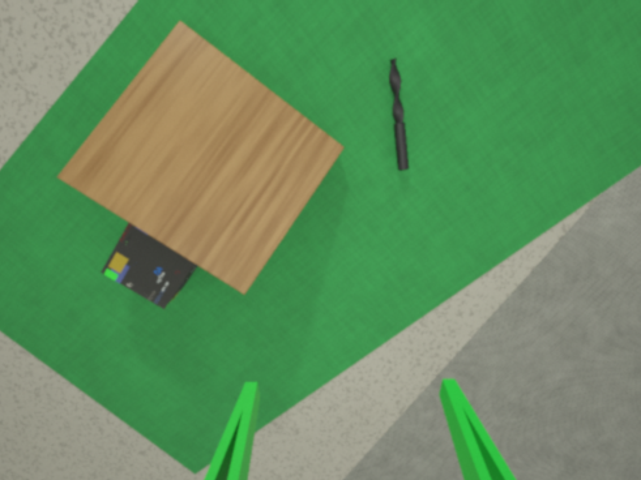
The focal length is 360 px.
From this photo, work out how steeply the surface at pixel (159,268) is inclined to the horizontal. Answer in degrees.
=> 0
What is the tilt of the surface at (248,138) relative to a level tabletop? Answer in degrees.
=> 24
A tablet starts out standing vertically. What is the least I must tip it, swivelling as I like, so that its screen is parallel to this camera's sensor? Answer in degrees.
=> 71
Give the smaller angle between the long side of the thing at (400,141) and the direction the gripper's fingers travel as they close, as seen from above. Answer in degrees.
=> 81
